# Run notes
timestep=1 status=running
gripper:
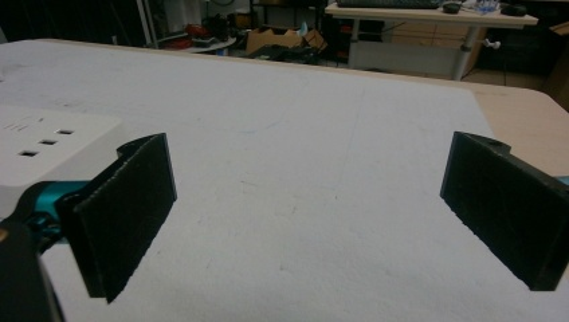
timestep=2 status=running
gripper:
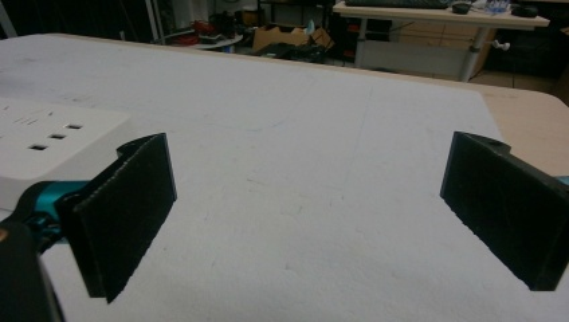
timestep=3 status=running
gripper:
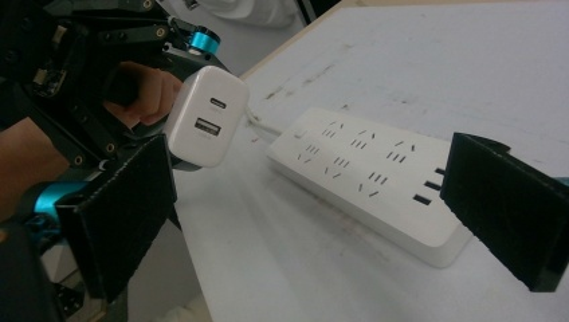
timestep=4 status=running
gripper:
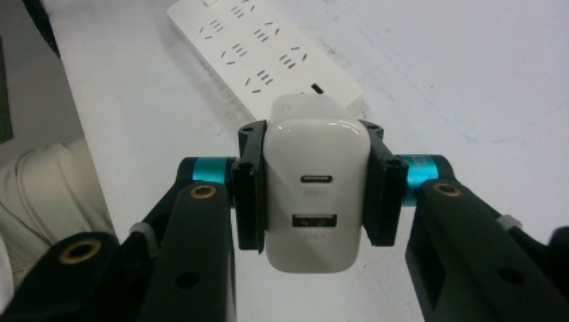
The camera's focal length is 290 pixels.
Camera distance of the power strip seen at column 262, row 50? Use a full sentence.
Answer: The camera sees the power strip seen at column 262, row 50 at a depth of 27.1 centimetres.
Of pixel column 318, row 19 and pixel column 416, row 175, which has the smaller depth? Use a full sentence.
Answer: In the depth comparison of pixel column 318, row 19 and pixel column 416, row 175, the closer one is pixel column 416, row 175.
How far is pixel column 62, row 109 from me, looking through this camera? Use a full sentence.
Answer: Pixel column 62, row 109 lies at roughly 131.0 centimetres from the camera.
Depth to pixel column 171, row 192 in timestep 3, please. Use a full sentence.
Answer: In camera coordinates, pixel column 171, row 192 in timestep 3 has a depth of 9.2 centimetres.
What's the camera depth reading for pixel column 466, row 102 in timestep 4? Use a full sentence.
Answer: From where the picture was taken, pixel column 466, row 102 in timestep 4 is about 25.9 centimetres away.
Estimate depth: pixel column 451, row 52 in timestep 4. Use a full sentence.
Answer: The distance between the lens and pixel column 451, row 52 in timestep 4 is 27.9 centimetres.
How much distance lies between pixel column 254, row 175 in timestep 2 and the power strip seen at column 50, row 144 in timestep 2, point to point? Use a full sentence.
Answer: Taking depth into account, pixel column 254, row 175 in timestep 2 and the power strip seen at column 50, row 144 in timestep 2 are 13.3 centimetres apart.
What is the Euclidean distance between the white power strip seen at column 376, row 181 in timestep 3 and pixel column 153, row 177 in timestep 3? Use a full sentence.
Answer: The straight-line distance between the white power strip seen at column 376, row 181 in timestep 3 and pixel column 153, row 177 in timestep 3 is 19.2 centimetres.
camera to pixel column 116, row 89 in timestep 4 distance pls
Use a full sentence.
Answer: The estimated depth of pixel column 116, row 89 in timestep 4 from the camera is 31.5 centimetres.
